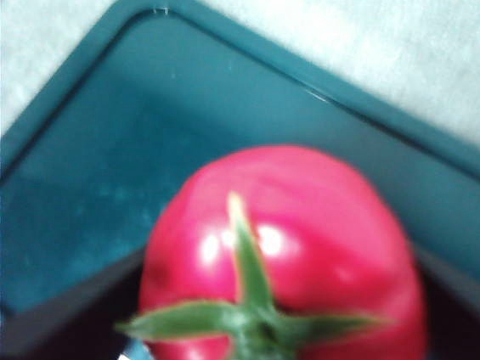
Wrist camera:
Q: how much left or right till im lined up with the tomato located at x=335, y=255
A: right by 1.0 centimeters
